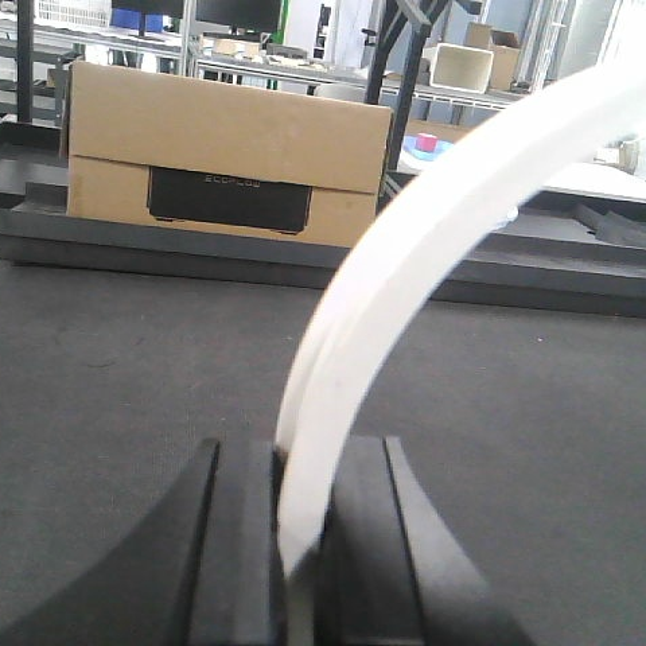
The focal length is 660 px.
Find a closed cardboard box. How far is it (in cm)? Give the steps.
Position in the image: (224, 135)
Edge pixels: (68, 137), (382, 180)
Size in pixels = sqrt((382 - 68)^2 + (180 - 137)^2) = 317 px
Physical size: about 44.6 cm
Depth = focal length * physical size / size in pixels = 660 * 44.6 / 317 = 92.9 cm
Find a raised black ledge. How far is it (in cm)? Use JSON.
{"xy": [143, 229], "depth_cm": 93.6}
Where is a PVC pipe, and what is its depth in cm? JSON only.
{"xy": [464, 182], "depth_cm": 8.6}
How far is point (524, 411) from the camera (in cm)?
79.4
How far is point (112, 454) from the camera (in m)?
0.608
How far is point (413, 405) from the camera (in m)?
0.765
